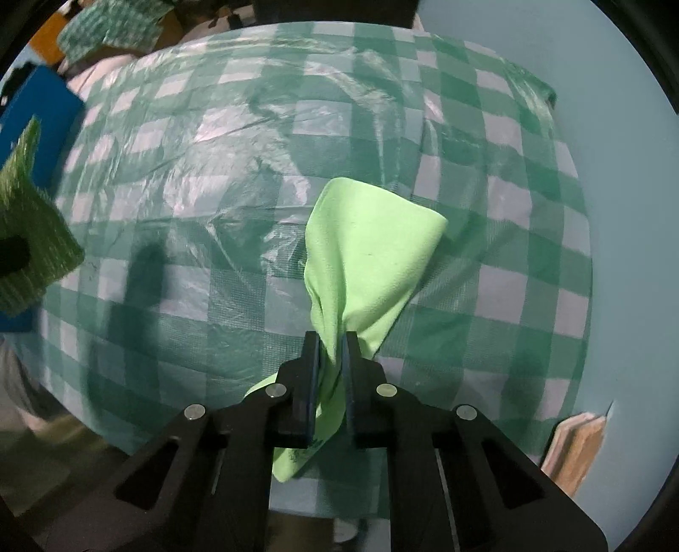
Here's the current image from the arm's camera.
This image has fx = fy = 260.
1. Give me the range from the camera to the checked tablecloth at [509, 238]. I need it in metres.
0.13 metres
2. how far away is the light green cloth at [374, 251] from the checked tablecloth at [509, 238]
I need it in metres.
0.09 metres
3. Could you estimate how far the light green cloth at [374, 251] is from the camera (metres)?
0.13 metres
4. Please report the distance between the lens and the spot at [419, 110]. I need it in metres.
0.14 metres
